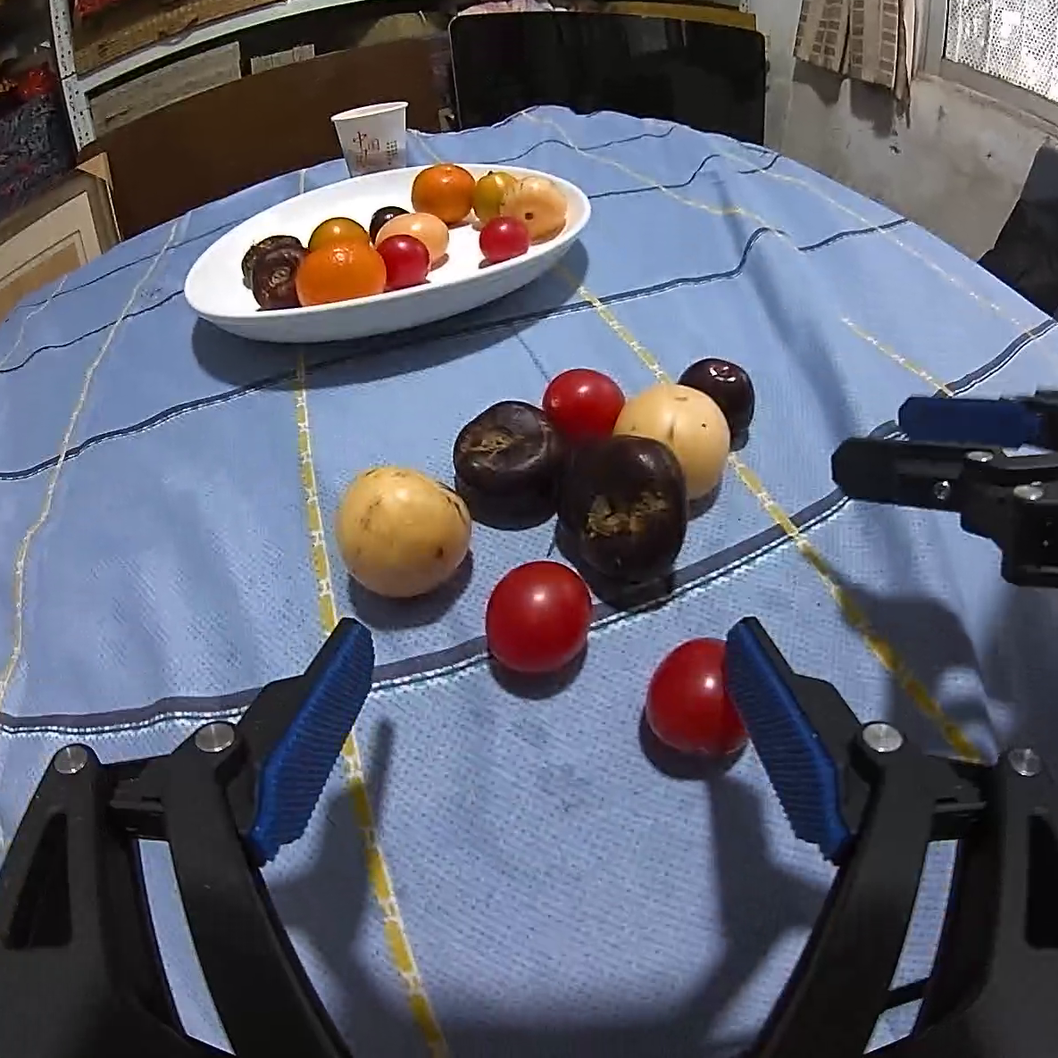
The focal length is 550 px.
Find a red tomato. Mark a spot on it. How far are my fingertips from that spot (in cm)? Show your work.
Where the fingertips would meet: at (546, 629), depth ~ 13.1 cm
Red tomato: at (537, 612), depth ~ 13.4 cm
Forward = object depth - fingertip depth = 13.4 - 13.1 = 0.3 cm
Right of the fingertips ~ -0.2 cm
Down from the fingertips ~ -0.3 cm
Straight-line distance = sqrt(forward**2 + right**2 + down**2) = sqrt(0.3**2 + (-0.2)**2 + (-0.3)**2) = 0.5 cm
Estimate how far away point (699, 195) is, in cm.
40.9
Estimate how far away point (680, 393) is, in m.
0.181
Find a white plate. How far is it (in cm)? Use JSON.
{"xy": [458, 286], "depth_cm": 22.8}
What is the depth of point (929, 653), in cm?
13.9
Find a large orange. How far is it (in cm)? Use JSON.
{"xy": [339, 270], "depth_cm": 23.3}
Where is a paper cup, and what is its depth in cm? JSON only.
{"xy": [369, 133], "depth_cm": 40.0}
